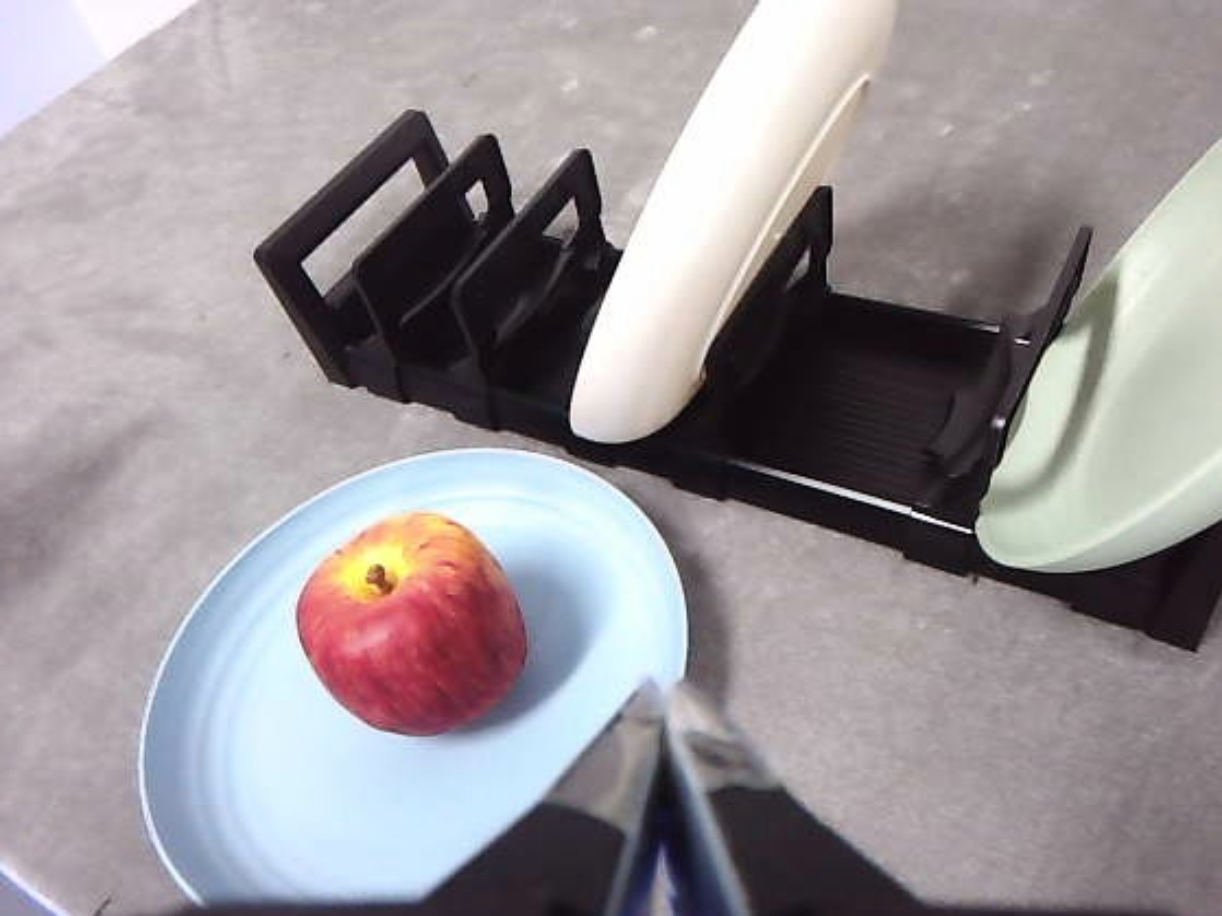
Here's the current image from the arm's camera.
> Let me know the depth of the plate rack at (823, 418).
0.411 metres
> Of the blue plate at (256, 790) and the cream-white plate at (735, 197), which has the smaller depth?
the cream-white plate
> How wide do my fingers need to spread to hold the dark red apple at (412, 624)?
0.067 metres
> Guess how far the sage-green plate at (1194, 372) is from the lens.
0.321 metres
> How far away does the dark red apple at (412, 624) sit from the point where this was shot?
0.308 metres
